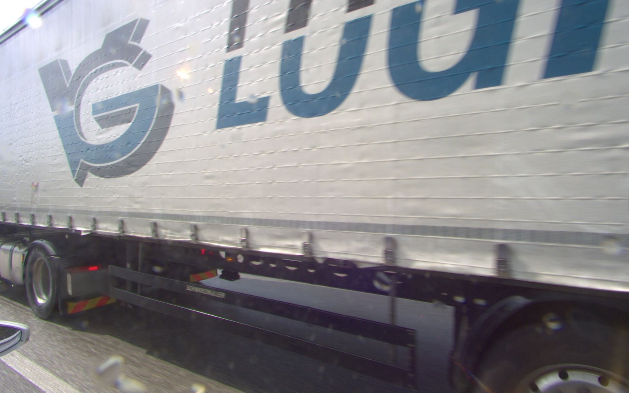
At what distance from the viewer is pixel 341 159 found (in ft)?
6.46

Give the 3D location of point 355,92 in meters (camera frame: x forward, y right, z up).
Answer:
(1.88, 0.24, 0.62)

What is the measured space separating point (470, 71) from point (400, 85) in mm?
359

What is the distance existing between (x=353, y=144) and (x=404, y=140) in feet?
1.04

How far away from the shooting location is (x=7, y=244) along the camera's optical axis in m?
5.17

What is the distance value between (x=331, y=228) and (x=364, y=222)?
24 cm

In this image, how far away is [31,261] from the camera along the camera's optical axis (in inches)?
174

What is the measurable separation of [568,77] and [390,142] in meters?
0.81

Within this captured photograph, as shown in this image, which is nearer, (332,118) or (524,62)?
(524,62)

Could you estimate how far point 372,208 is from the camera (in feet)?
5.87

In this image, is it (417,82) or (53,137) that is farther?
(53,137)

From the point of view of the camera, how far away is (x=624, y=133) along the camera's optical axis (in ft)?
4.23

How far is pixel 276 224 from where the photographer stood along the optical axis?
2094 millimetres

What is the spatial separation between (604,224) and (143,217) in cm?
323

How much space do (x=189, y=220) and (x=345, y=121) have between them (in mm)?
1468

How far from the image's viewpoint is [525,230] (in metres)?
1.45

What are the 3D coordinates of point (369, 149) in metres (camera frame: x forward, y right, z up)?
(1.86, 0.32, 0.29)

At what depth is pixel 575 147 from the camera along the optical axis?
1.34 metres

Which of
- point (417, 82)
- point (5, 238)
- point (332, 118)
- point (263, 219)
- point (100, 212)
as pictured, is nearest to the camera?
point (417, 82)

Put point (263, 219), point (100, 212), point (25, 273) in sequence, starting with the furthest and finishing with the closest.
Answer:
1. point (25, 273)
2. point (100, 212)
3. point (263, 219)

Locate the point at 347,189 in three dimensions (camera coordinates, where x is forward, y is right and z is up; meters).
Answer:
(1.94, 0.20, 0.08)

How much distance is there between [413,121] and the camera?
1.68 meters

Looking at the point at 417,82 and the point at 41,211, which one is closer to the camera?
the point at 417,82
